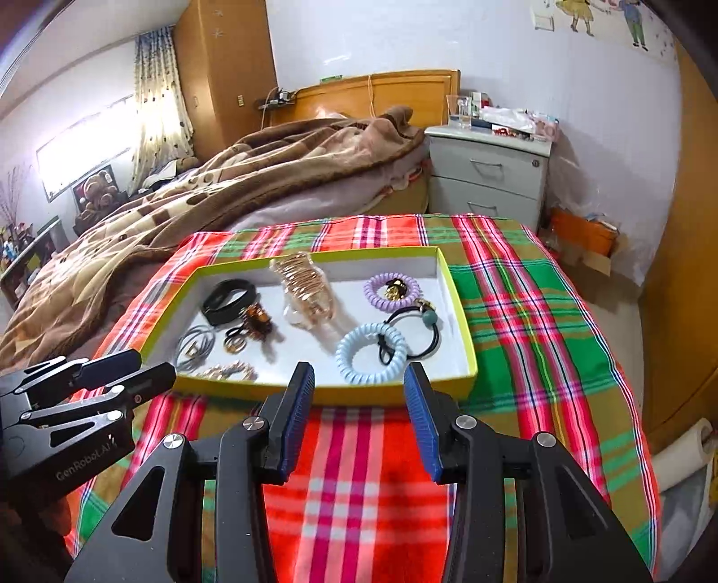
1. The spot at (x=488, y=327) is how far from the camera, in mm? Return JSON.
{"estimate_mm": 218}
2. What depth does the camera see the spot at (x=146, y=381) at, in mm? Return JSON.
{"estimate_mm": 116}
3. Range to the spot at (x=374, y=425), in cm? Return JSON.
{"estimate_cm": 16.8}
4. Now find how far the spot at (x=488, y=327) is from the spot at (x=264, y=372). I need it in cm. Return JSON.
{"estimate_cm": 19.0}
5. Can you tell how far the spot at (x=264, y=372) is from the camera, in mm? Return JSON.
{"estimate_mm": 207}
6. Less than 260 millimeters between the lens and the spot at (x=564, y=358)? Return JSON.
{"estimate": true}
